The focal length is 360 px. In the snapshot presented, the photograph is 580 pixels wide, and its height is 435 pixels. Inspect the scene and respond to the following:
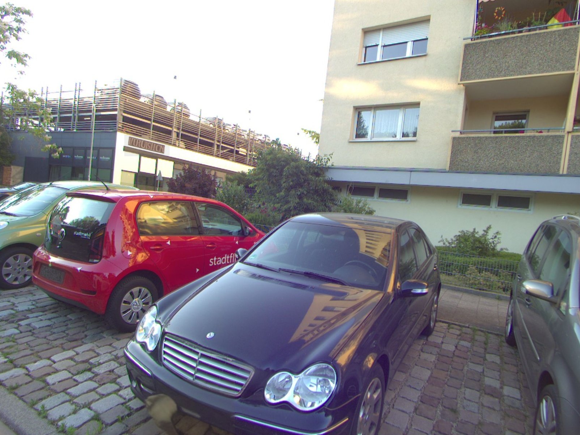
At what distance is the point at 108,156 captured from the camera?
2806 cm

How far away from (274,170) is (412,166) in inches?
190

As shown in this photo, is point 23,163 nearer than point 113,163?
No

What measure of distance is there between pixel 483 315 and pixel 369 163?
815 cm

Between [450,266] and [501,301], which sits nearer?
[501,301]

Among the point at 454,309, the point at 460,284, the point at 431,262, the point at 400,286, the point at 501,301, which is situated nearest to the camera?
the point at 400,286

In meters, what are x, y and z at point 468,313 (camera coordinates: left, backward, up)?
(-2.82, -5.65, -1.46)

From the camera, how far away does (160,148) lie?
30956 millimetres

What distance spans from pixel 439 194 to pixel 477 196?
1.10 metres

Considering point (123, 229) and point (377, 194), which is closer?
point (123, 229)

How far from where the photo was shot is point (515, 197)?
35.1 ft

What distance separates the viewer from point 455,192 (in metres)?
11.5

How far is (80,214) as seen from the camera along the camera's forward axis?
3935 mm

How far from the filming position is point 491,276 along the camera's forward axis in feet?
25.9

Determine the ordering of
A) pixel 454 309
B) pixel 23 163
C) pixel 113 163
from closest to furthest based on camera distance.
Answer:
pixel 454 309, pixel 113 163, pixel 23 163

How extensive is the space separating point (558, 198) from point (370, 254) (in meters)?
8.37

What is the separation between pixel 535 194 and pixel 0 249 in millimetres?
12357

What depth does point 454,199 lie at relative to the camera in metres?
11.5

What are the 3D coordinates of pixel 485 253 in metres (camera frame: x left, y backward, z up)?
(-5.04, -9.30, -0.90)

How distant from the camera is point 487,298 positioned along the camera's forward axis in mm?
6881

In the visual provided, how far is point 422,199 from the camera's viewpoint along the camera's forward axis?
12057 millimetres

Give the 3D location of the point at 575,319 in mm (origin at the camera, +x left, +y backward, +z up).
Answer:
(-1751, -2205, -605)

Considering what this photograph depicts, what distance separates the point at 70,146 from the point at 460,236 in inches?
1259
